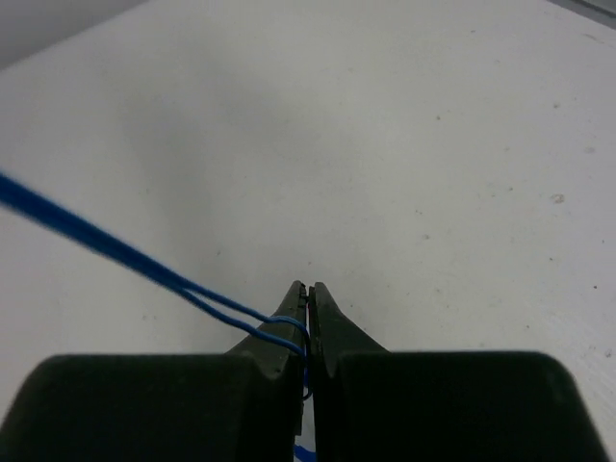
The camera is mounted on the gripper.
Say the depth of pixel x=382, y=154. In cm, please. Use a full sentence. -> The estimated depth of pixel x=382, y=154 from the camera is 26.4 cm.
So how far away from us is pixel x=543, y=28 in this picture in cm? Use a full sentence. -> The z-distance from the camera to pixel x=543, y=28 is 30.8 cm.
Say whether pixel x=39, y=169 is located less than 20 cm from the camera that shot this. Yes or no? -> no
distance camera pixel x=553, y=352
In cm, please. Use a full sentence. -> From where the picture was taken, pixel x=553, y=352 is about 18.2 cm away.
From the camera, how far is pixel x=86, y=32 in cm? Use a full sentence. -> The camera sees pixel x=86, y=32 at a depth of 44.2 cm.
Pixel x=96, y=48 nearer to the lens than pixel x=494, y=89? Yes or no? -> no
